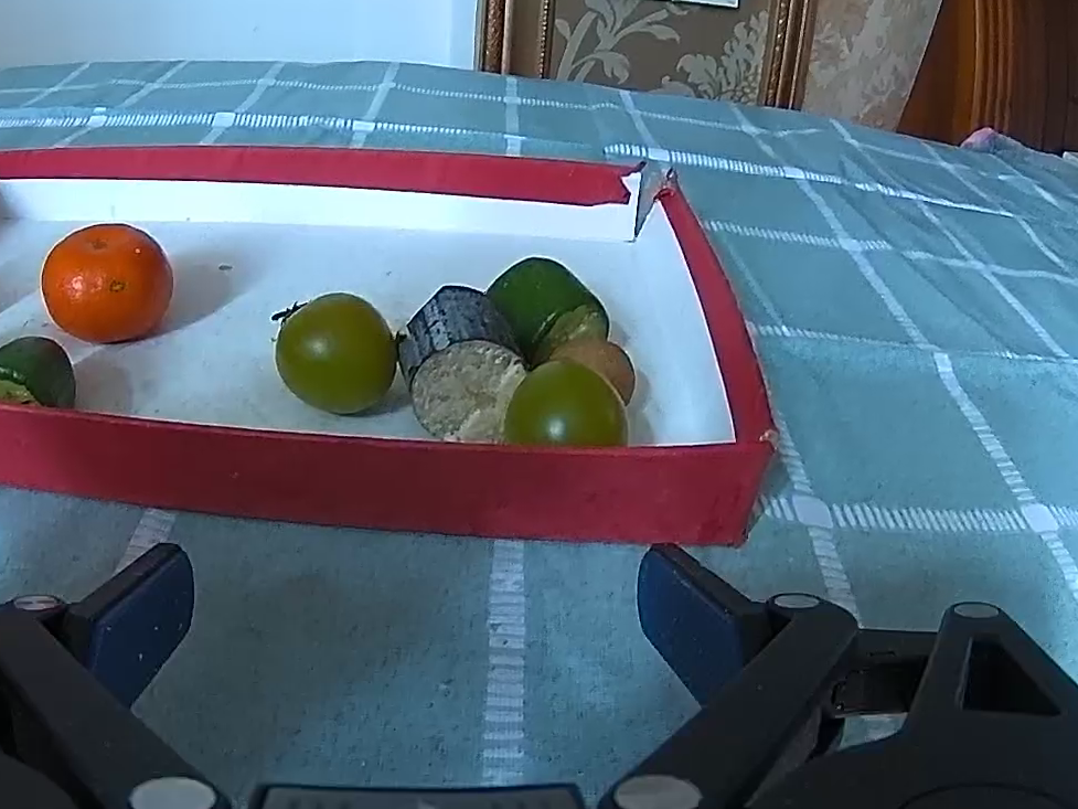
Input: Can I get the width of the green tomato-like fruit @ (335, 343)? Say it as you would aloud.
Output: thirty-four millimetres
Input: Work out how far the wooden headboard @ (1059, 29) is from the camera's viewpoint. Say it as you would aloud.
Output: eight hundred thirty-five millimetres
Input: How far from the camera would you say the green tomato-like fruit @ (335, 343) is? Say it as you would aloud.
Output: two hundred twenty-nine millimetres
